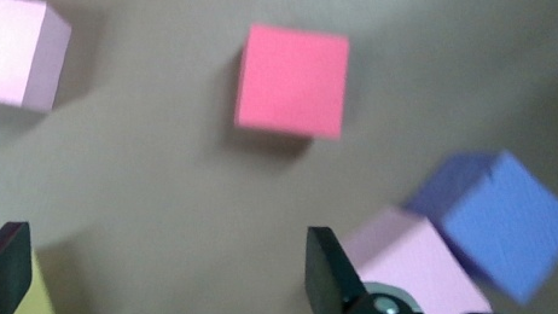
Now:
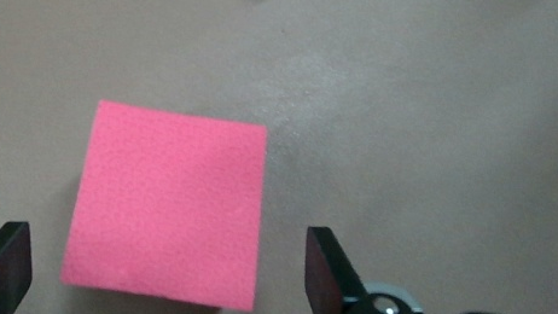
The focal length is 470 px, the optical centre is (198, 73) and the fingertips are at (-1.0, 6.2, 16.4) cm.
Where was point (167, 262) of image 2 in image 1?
[292, 114]
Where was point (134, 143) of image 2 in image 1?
[272, 49]
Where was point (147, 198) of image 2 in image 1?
[280, 81]
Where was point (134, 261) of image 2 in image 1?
[275, 113]
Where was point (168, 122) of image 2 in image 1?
[291, 37]
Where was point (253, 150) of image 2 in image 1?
[341, 53]
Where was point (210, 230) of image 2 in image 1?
[315, 97]
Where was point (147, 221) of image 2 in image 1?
[281, 93]
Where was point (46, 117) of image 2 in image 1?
[199, 26]
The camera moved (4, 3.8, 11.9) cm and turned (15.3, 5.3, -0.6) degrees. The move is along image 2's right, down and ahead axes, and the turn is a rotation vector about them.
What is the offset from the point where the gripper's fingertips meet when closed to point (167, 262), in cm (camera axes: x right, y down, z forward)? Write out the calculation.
Same point in image 1: (292, 114)
Lens distortion: small
Without the rotation = (292, 114) rotated by (-15.3, -5.3, 0.6) degrees = (250, 246)
Disparity in x = 250 - 167 = 83 px
Pixels from centre = 250 - 198 = 52 px
Depth = (focal length × move right - pixels from centre × move ahead) / disparity = (470 × 4 - 52 × 11.9) / 83 = (1880 - 618.8) / 83 = 1261.2 / 83 = 15.2 cm
Right of the camera = (x - centre x) × depth / focal length = (167 - 198) × 15.2 / 470 = -1.0 cm
Down from the camera = (y - centre y) × depth / focal length = (262 - 73) × 15.2 / 470 = 6.1 cm
From the fingertips = (right, down, depth) - fingertips = (-1.0, 6.1, 15.2) - (-1.0, 6.2, 16.4) = (0.0, -0.1, -1.2) cm
Would closing now pinch that exact spot? yes
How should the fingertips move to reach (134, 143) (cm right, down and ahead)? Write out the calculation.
Same point in image 1: (272, 49)
Lens distortion: small
Without the rotation = (272, 49) rotated by (-15.3, -5.3, 0.6) degrees = (228, 176)
Disparity in x = 228 - 134 = 94 px
Pixels from centre = 228 - 198 = 30 px
Depth = (focal length × move right - pixels from centre × move ahead) / disparity = (470 × 4 - 30 × 11.9) / 94 = (1880 - 357) / 94 = 1523 / 94 = 16.2 cm
Right of the camera = (x - centre x) × depth / focal length = (134 - 198) × 16.2 / 470 = -2.2 cm
Down from the camera = (y - centre y) × depth / focal length = (143 - 73) × 16.2 / 470 = 2.4 cm
From the fingertips = (right, down, depth) - fingertips = (-2.2, 2.4, 16.2) - (-1.0, 6.2, 16.4) = (-1.2, -3.8, -0.2) cm
Would closing now pinch that exact spot? no
